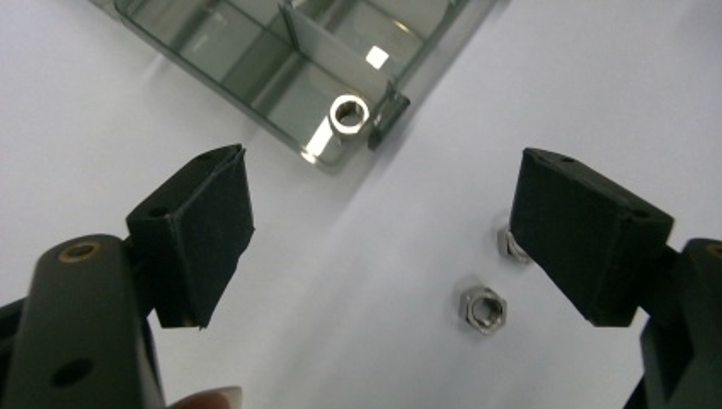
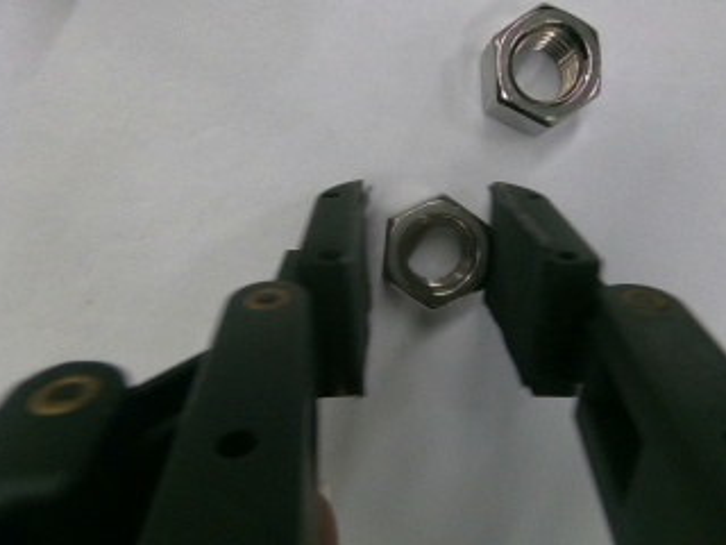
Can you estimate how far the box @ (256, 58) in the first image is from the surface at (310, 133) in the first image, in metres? 0.048
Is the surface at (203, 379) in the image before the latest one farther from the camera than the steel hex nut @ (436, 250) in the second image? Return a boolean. True
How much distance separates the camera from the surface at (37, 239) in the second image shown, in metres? 0.110
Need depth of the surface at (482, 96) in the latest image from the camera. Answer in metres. 0.103
